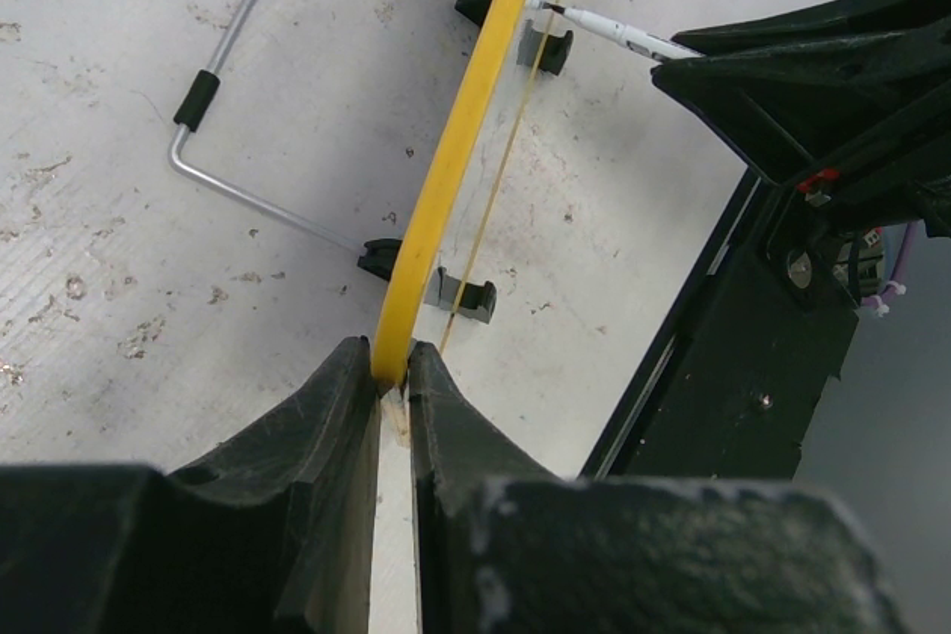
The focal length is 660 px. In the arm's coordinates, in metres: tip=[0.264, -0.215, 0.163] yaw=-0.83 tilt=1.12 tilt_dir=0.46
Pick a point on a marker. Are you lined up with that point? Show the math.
Marker: pixel (622, 33)
Where the gripper would land if lowered vertically: (229, 367)
Offset right in the image ≈ 0.153 m
Offset up in the image ≈ 0.155 m
Image right, in the arm's axes = (cos(yaw), sin(yaw)) = (cos(-0.83), sin(-0.83)) = (0.675, -0.738)
Image up, in the arm's axes = (-sin(yaw), cos(yaw)) = (0.738, 0.675)
Move = offset right × image right + offset up × image up = 0.153 × (0.675, -0.738) + 0.155 × (0.738, 0.675) = (0.218, -0.008) m
Goal = tip + move = (0.264, -0.215) + (0.218, -0.008) = (0.482, -0.223) m
Length of the move = √(0.218² + (-0.008)²) = 0.218 m
Lined up (within 0.02 m)? 0.218 ≥ 0.02, so no
